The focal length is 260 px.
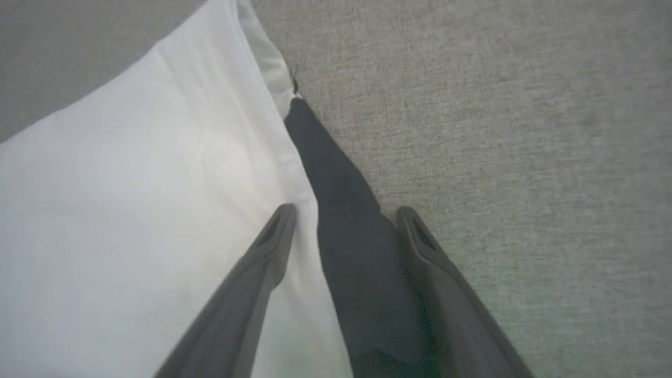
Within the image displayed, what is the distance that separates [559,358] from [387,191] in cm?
8.7

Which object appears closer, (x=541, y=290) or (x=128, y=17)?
(x=541, y=290)

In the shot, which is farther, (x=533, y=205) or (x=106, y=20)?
(x=106, y=20)

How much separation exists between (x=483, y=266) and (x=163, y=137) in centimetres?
16.9

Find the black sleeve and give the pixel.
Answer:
(347,210)

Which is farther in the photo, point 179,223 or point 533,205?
point 179,223

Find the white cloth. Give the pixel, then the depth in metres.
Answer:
(146, 210), 0.143 metres

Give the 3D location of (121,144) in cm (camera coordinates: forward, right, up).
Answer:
(14.9, -12.6, 2.6)

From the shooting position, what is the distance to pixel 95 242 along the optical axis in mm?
149

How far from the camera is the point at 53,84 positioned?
15.9cm

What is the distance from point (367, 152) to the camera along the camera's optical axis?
0.114m

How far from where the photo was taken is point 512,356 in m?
0.055

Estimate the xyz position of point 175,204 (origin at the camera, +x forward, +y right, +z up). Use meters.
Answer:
(0.139, -0.087, -0.009)

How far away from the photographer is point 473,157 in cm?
10.4

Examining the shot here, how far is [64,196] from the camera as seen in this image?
0.507 ft

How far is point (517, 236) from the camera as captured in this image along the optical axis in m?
0.098

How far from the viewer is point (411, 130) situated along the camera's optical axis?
0.110m

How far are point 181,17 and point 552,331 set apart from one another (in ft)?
0.737

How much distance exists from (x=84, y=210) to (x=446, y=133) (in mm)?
207
